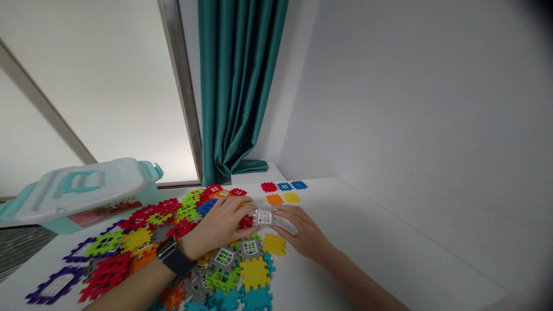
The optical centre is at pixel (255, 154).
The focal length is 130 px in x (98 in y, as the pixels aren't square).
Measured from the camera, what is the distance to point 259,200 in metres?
0.454

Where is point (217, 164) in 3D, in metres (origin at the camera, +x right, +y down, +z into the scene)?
(-0.304, 0.104, 1.069)

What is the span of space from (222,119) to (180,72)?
38.4 cm

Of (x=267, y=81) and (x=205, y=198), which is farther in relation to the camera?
(x=267, y=81)

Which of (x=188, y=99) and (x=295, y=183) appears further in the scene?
(x=188, y=99)

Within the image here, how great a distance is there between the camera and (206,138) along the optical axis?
85.4cm

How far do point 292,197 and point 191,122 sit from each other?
34.12 inches

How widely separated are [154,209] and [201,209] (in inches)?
5.73

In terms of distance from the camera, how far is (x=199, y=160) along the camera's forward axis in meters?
1.127

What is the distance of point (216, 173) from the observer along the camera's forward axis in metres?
1.174

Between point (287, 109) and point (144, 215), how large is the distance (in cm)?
110.0

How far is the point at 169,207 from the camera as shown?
1.324 ft

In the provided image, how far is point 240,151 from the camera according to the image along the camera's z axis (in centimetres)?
109.9

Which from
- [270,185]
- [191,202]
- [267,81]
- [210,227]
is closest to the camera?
[210,227]

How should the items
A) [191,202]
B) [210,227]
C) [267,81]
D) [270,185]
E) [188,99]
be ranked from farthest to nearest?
[188,99] → [267,81] → [270,185] → [191,202] → [210,227]

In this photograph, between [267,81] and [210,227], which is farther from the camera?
[267,81]

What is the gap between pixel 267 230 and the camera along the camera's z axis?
359 millimetres

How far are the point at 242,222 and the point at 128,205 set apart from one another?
32.4 cm

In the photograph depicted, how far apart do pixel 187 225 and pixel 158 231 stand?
6.7cm

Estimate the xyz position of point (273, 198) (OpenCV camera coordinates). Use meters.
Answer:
(0.065, 0.203, 0.478)

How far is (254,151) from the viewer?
1176 millimetres

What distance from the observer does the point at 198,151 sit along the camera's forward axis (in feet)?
3.494

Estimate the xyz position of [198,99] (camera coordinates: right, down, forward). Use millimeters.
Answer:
(-356, -459, 847)
